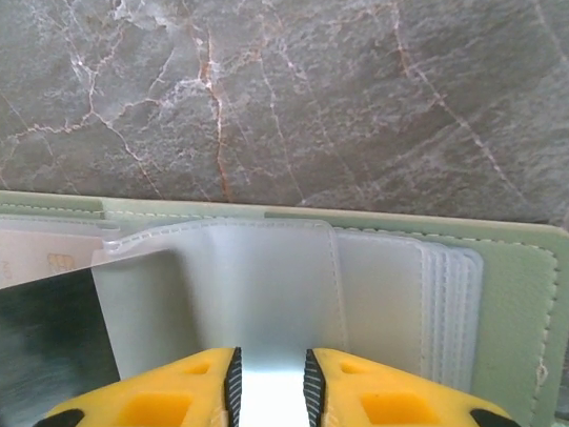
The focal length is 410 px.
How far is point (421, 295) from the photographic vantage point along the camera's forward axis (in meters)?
0.082

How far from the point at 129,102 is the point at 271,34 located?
37 millimetres

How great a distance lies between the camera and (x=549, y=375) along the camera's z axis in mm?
82

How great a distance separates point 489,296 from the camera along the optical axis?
0.081 m

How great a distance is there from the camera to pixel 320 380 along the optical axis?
7.9 centimetres

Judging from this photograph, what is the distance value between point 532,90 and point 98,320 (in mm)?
99

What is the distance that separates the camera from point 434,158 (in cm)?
7.7

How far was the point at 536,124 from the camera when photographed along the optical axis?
0.070 metres

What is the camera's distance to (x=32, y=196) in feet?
0.362

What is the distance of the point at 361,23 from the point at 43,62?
76 millimetres

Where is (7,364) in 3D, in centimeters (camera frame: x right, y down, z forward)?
(-5.8, 3.2, 8.4)

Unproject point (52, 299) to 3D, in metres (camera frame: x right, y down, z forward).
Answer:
(-0.051, 0.019, 0.088)

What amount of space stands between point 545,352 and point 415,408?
3.2cm

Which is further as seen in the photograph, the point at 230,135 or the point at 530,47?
the point at 230,135

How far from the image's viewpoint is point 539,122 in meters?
0.070

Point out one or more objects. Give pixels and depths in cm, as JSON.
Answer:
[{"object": "chip card", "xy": [28, 261], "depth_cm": 11.5}, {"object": "green cover", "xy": [512, 309], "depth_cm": 8.0}, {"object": "frosted sleeve leaf", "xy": [249, 287], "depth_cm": 9.2}]

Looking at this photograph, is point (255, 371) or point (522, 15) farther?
point (255, 371)
